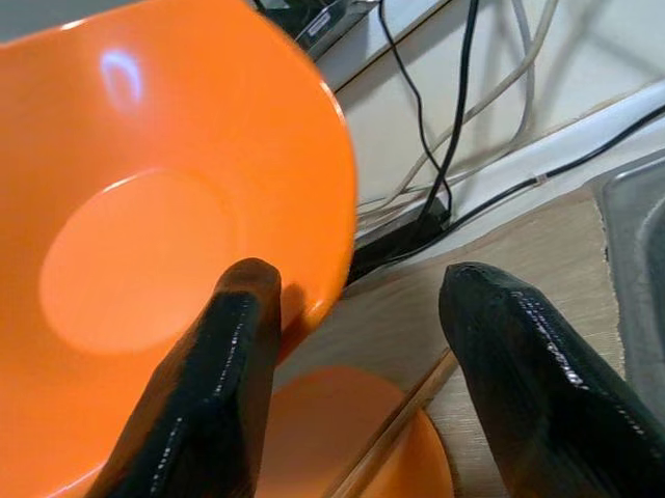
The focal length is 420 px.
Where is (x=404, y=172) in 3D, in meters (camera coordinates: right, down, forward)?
(0.089, -0.086, 0.501)

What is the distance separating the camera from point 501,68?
1.327 feet

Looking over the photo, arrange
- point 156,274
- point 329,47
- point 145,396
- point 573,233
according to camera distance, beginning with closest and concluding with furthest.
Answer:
point 145,396
point 156,274
point 573,233
point 329,47

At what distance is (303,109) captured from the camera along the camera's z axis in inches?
5.80

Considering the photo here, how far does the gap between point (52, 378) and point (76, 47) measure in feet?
0.45

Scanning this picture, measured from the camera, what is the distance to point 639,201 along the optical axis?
0.28m

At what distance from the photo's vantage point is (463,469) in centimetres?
17.8

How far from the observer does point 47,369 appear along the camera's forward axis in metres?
0.15

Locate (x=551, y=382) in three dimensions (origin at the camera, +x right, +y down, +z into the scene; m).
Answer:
(0.032, 0.020, 0.060)

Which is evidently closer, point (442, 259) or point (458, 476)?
point (458, 476)

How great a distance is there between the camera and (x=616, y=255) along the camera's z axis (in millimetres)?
242

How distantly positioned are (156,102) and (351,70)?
12.07 inches

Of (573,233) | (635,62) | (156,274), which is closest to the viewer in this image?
(156,274)

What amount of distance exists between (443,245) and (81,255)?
344 millimetres

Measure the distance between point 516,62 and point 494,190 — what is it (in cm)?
12.7

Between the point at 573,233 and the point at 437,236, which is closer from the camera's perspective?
the point at 573,233

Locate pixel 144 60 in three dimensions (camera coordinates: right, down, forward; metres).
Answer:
(-0.082, -0.082, 0.184)

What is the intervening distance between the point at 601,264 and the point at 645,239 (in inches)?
1.71

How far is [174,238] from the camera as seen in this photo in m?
0.17

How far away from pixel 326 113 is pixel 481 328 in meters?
0.09

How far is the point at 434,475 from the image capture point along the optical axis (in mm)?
178

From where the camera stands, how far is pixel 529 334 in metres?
0.07

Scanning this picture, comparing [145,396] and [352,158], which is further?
[352,158]
